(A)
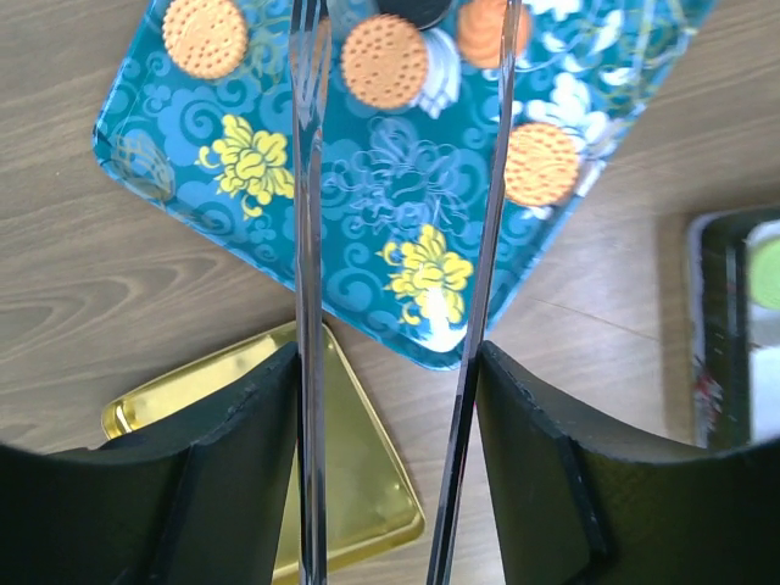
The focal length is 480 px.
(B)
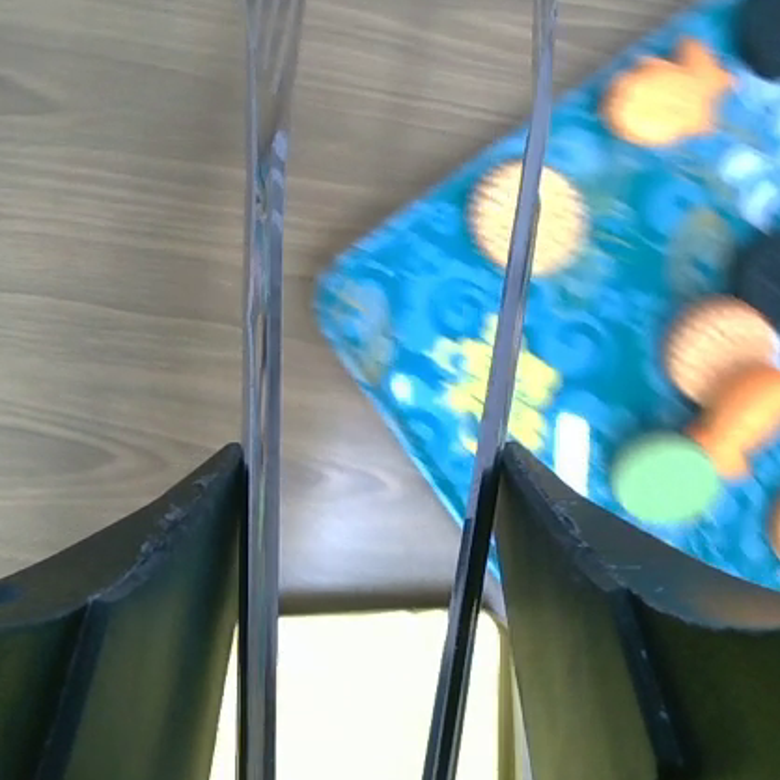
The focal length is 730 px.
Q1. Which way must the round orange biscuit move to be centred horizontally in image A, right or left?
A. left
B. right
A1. A

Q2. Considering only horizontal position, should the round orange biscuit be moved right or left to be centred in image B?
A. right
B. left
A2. B

